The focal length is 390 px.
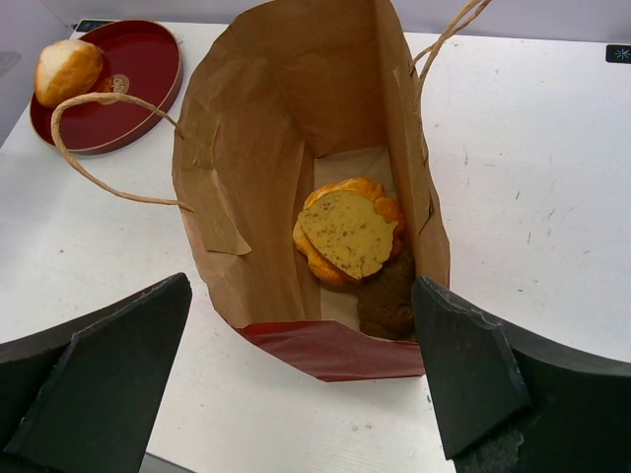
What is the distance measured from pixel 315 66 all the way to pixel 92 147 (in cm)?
47.2

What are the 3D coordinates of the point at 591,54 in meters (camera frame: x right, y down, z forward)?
(0.396, -0.271, 0.550)

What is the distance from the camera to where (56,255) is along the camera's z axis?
60.5 cm

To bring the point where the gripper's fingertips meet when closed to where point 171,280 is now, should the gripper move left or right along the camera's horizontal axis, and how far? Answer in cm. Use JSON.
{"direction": "left", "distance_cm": 4.5}

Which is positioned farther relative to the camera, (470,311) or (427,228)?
(427,228)

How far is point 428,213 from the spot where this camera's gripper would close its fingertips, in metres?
0.124

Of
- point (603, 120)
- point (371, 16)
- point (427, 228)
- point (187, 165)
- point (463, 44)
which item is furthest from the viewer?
point (463, 44)

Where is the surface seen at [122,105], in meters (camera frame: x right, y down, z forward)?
(-0.349, -0.247, 0.691)

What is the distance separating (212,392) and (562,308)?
0.428m

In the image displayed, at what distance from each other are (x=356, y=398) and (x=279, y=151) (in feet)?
1.004

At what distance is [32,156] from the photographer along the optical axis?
69.8cm

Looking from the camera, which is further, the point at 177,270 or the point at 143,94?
the point at 143,94

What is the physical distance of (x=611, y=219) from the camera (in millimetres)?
460

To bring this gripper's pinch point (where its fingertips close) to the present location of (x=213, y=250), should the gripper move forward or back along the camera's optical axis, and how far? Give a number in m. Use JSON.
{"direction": "forward", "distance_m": 0.120}

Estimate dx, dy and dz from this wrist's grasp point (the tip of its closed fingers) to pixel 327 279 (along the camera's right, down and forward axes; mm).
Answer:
(21, 28, 323)

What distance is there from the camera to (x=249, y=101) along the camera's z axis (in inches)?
15.52

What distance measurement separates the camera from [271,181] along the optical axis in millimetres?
444

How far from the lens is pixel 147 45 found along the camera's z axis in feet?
2.411

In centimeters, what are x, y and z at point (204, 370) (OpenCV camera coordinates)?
(-14.2, 16.3, 49.2)

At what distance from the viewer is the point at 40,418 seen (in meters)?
0.071

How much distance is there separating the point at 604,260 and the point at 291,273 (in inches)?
14.38

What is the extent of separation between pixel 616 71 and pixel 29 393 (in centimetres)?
71.2

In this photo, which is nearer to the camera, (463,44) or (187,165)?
(187,165)

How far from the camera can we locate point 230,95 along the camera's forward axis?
1.193 ft

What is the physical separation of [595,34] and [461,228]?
1.186 feet

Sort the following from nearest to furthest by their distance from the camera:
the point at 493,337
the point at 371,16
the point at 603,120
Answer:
the point at 493,337 < the point at 371,16 < the point at 603,120

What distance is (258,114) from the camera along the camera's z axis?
0.412 metres
